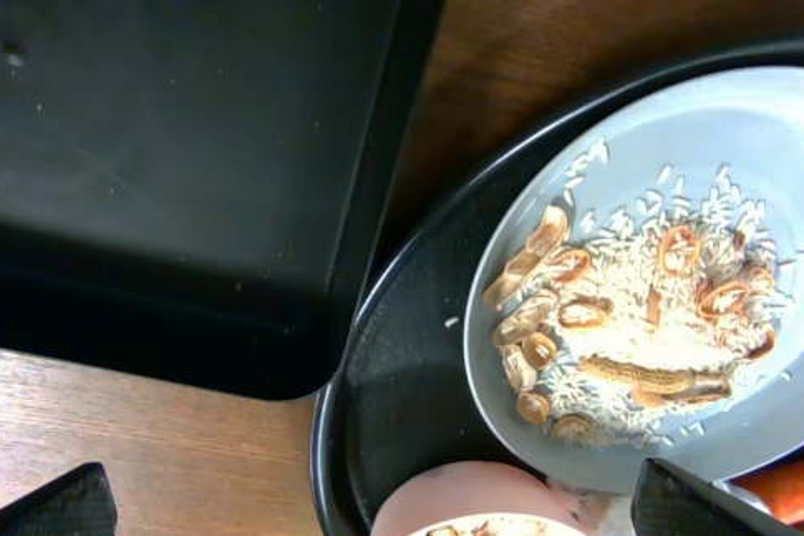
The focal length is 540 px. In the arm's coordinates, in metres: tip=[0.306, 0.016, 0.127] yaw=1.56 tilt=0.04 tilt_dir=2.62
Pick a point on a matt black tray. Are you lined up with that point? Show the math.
Matt black tray: at (95, 166)
Going straight down, the gripper lands at: (370, 267)
Gap right in the picture ≈ -0.103 m
Gap up in the picture ≈ 0.033 m
Picture right, in the arm's axes = (cos(yaw), sin(yaw)) = (cos(1.56), sin(1.56)) = (0.011, 1.000)
Picture up, in the arm's axes = (-sin(yaw), cos(yaw)) = (-1.000, 0.011)
Move = gap right × picture right + gap up × picture up = -0.103 × (0.011, 1.000) + 0.033 × (-1.000, 0.011) = (-0.034, -0.103) m
Target = tip + move = (0.306, 0.016) + (-0.034, -0.103) = (0.272, -0.087) m
Distance to move = √((-0.034)² + (-0.103)²) = 0.108 m
Lined up (within 0.02 m)? 0.108 ≥ 0.02, so no
